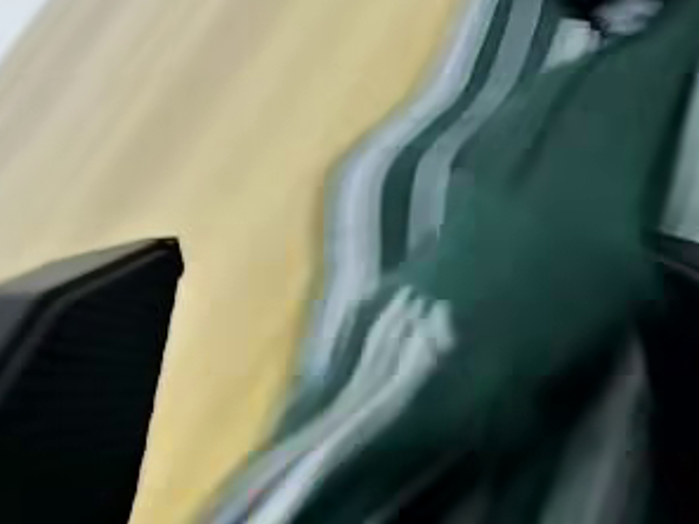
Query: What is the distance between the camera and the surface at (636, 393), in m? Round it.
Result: ~0.09 m
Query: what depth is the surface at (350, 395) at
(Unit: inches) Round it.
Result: ~4 in
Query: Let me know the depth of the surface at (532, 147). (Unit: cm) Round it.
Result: ~11 cm
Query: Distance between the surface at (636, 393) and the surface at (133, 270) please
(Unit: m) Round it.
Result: ~0.06 m
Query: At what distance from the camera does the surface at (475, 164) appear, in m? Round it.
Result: ~0.12 m
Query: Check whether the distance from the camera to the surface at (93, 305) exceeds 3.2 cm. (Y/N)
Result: Y
